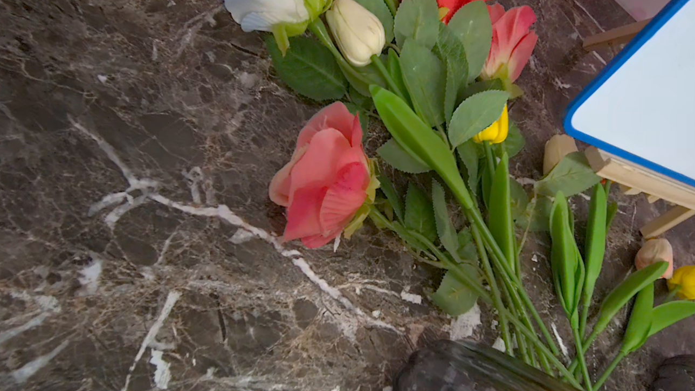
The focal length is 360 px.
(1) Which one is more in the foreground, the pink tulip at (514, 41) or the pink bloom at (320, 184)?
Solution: The pink bloom, I think.
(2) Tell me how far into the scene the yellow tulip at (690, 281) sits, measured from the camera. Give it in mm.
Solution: Looks like 413 mm.
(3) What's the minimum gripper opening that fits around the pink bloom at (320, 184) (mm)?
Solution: Approximately 48 mm.
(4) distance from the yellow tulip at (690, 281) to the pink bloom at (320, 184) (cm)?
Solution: Around 44.6 cm.
